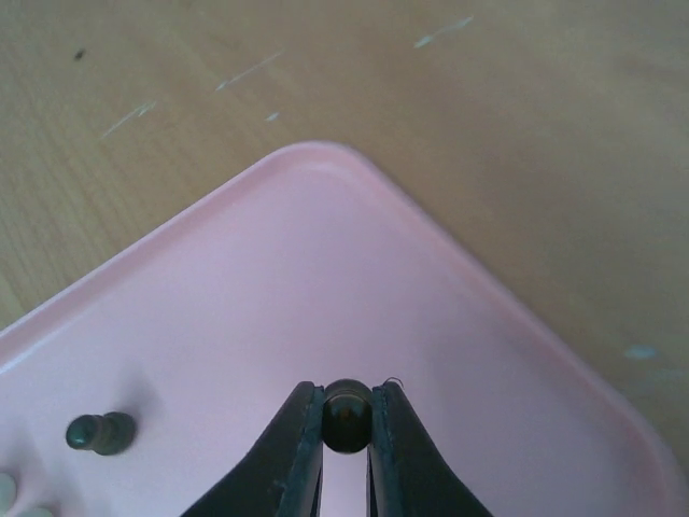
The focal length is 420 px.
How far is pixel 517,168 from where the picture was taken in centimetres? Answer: 21.9 cm
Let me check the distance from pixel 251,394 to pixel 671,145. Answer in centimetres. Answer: 24.6 cm
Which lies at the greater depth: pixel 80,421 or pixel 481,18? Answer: Pixel 481,18
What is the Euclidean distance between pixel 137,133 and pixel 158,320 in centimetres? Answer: 11.4 cm
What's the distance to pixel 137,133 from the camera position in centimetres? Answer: 23.4 cm
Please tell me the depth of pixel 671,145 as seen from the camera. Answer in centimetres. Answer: 22.2 cm
